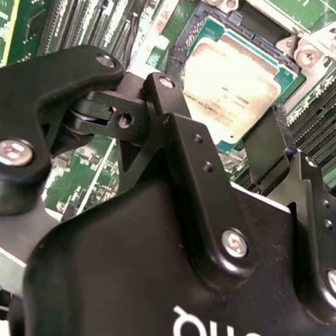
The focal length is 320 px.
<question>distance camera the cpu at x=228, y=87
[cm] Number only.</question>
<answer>13.7</answer>
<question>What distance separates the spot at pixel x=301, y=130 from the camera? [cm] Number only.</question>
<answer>15.5</answer>
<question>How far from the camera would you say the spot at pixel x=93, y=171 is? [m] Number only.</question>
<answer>0.199</answer>
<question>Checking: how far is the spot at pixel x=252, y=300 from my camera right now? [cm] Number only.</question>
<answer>6.7</answer>
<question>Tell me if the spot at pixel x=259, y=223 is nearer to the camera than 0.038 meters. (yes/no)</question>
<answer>no</answer>
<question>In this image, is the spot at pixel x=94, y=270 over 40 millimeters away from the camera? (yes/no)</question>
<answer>yes</answer>
